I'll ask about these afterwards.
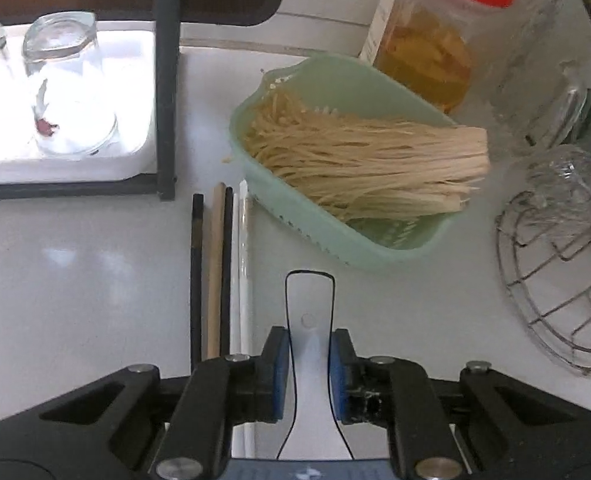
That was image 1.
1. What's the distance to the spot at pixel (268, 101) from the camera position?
The estimated depth of the spot at pixel (268, 101) from the camera is 25.8 cm.
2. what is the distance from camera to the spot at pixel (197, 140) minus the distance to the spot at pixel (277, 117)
Measured from the camera, the spot at pixel (197, 140) sits behind the spot at pixel (277, 117) by 4.7 cm.
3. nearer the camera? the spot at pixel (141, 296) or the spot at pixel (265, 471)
Comparing the spot at pixel (141, 296) and the spot at pixel (265, 471), the smaller distance from the camera belongs to the spot at pixel (265, 471).
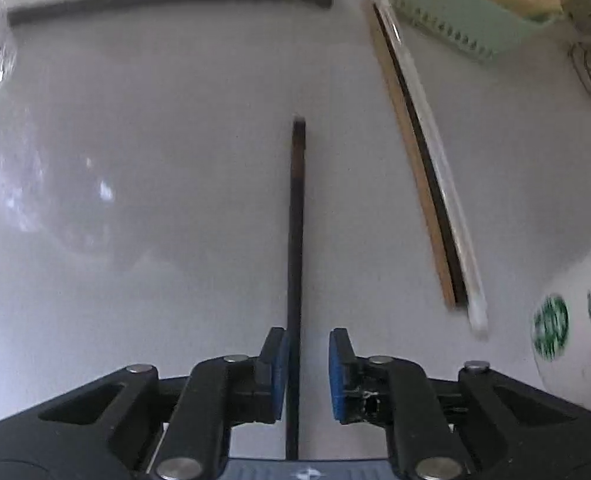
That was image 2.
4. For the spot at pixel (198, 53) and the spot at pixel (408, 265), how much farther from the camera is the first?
The distance from the camera to the spot at pixel (198, 53) exceeds that to the spot at pixel (408, 265) by 4.1 cm.
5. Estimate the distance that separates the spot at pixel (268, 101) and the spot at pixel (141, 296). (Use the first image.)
Taking depth into account, the spot at pixel (268, 101) and the spot at pixel (141, 296) are 13.7 cm apart.
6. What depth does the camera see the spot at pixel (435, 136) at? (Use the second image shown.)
Seen from the camera, the spot at pixel (435, 136) lies at a depth of 25.1 cm.
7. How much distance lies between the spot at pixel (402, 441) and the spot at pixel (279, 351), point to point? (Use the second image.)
The spot at pixel (402, 441) and the spot at pixel (279, 351) sit about 5.5 cm from each other.
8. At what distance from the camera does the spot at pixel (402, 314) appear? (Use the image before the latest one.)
The depth of the spot at pixel (402, 314) is 27.0 cm.
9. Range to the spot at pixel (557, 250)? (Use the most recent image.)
Seen from the camera, the spot at pixel (557, 250) lies at a depth of 23.4 cm.
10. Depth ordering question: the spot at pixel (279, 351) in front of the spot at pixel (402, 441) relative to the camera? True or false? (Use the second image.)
False.
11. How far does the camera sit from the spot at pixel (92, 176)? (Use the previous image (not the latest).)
Measured from the camera, the spot at pixel (92, 176) is 25.2 cm away.
